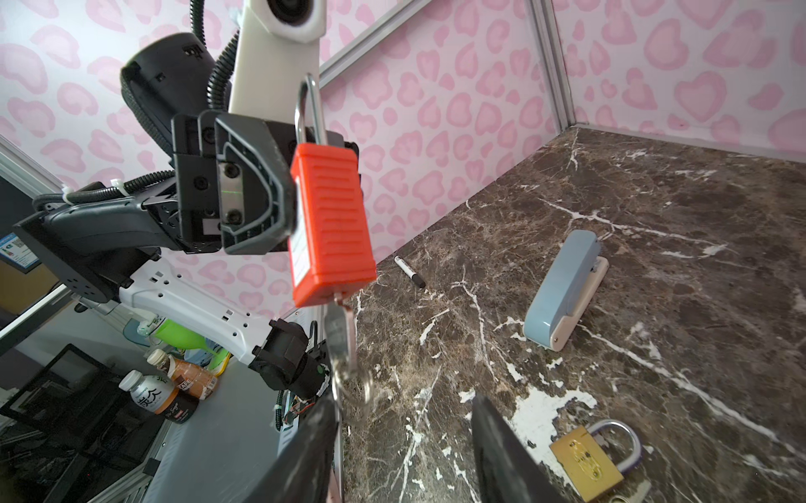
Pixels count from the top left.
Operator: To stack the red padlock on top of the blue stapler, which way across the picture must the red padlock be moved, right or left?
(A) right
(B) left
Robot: (A) right
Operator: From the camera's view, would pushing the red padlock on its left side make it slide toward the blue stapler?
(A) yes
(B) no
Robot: (A) yes
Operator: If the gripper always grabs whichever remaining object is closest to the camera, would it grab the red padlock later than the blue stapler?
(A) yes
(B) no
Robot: (B) no
